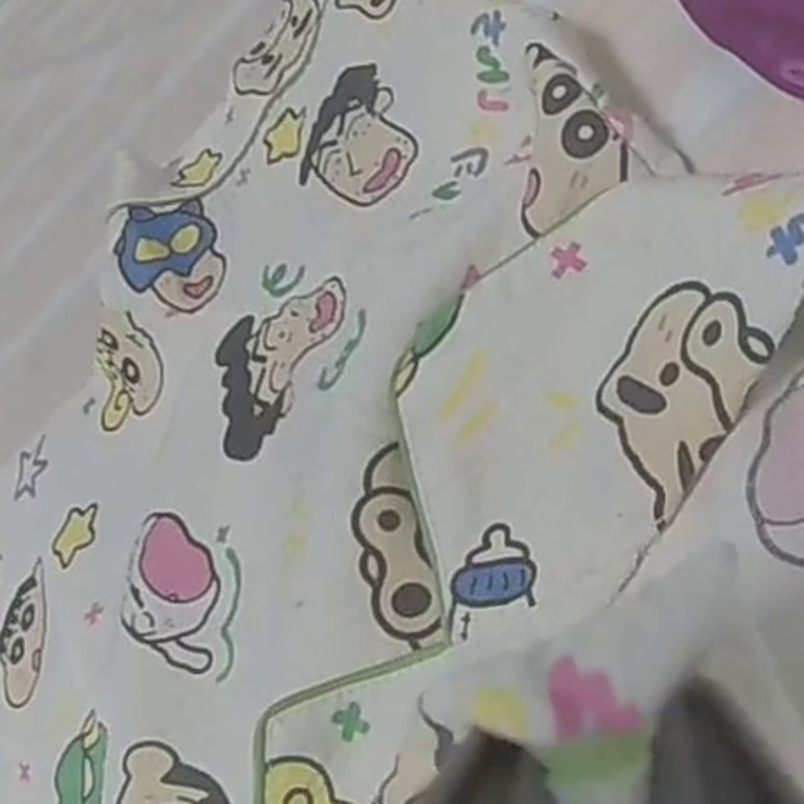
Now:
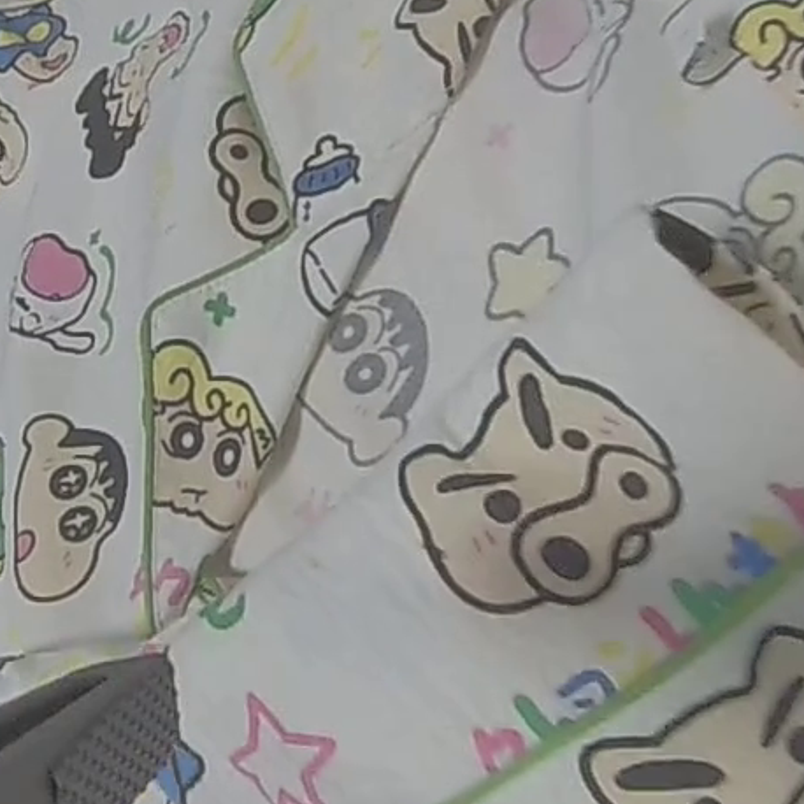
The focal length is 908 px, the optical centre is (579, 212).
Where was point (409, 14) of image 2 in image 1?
[615, 400]
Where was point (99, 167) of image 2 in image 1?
[235, 443]
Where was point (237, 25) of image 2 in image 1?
[398, 355]
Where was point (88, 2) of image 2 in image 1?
[242, 213]
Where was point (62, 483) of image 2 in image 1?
out of view
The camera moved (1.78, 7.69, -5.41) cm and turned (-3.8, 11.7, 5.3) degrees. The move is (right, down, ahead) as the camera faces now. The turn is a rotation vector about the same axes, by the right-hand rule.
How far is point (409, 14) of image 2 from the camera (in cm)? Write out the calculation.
Same point in image 1: (615, 400)
Lens distortion: small
Corrected for the turn = (615, 400) rotated by (3.8, -11.7, -5.3) degrees = (444, 344)
Shift in y = 344 - 14 = 330 px
Pixels from centre = 344 - 212 = 132 px
Depth = (focal length · move down - pixels from centre · move ahead) / shift = (908 · 7.69 - 132 · (-5.41)) / 330 = (6982.52 - (-714.12)) / 330 = 7696.64 / 330 = 23.3 cm
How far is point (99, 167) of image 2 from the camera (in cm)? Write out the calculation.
Same point in image 1: (235, 443)
Lens distortion: too large to triangulate
Depth by eye ≈ 28.0 cm
